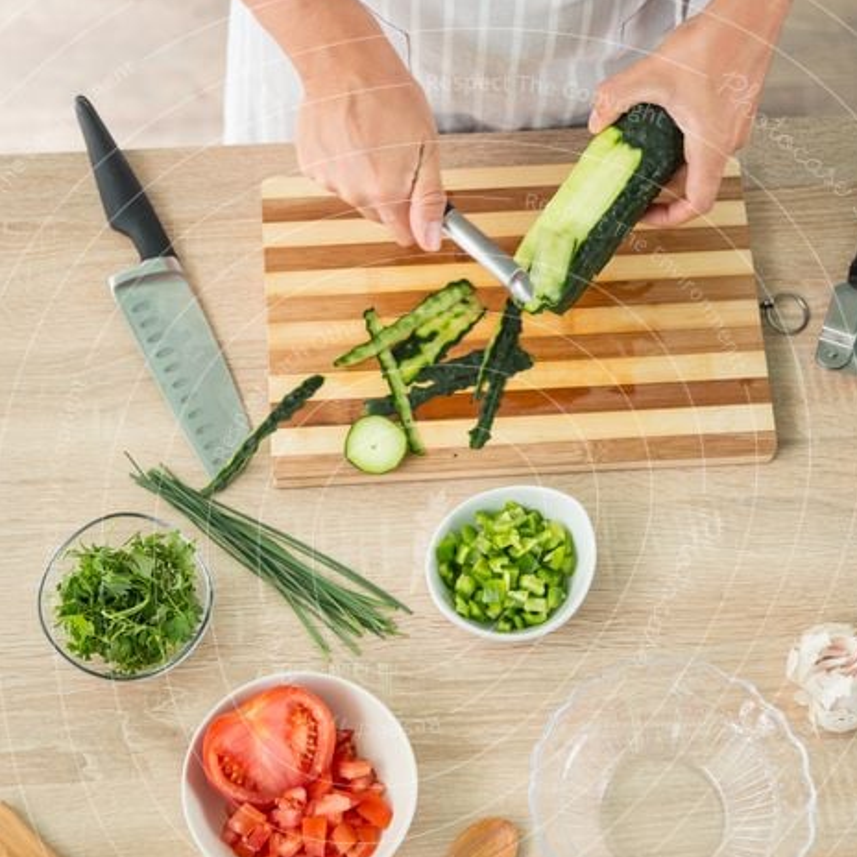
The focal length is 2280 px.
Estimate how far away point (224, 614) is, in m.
1.447
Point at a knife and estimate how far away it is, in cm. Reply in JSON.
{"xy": [167, 307], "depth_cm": 150.6}
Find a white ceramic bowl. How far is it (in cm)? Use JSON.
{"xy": [370, 745], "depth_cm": 139.2}
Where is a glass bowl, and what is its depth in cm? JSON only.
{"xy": [673, 798], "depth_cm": 142.2}
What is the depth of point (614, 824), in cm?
141.4
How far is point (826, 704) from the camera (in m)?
1.395
